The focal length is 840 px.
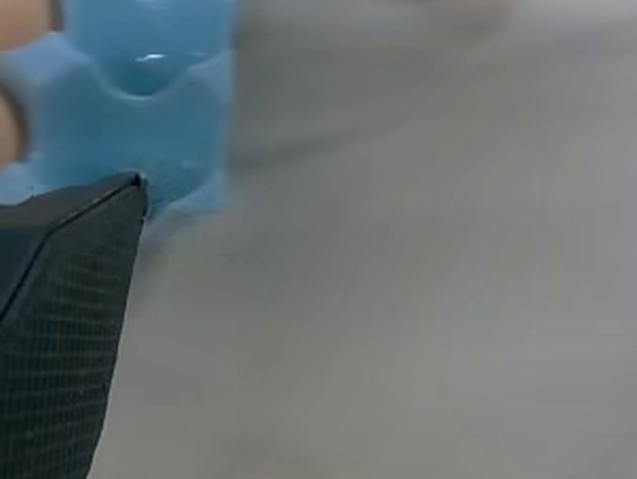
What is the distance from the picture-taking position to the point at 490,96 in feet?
0.910

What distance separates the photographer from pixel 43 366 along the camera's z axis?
0.074 meters

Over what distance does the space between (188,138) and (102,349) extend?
0.421 ft

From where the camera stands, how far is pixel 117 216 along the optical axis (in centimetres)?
9.4

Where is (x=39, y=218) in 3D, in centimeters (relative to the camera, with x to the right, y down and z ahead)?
(-2.7, -0.2, 8.2)

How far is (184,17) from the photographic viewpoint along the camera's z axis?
235 mm

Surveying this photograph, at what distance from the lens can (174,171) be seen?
0.215m

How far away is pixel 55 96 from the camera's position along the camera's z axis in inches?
7.88

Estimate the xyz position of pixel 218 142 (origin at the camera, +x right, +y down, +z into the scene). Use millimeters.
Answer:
(-25, -25, 210)

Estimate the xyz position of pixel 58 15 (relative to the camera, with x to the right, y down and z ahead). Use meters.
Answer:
(-0.070, -0.061, 0.225)

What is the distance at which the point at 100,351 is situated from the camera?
8.9 cm

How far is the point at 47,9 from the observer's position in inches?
8.68

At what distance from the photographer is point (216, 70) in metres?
0.213
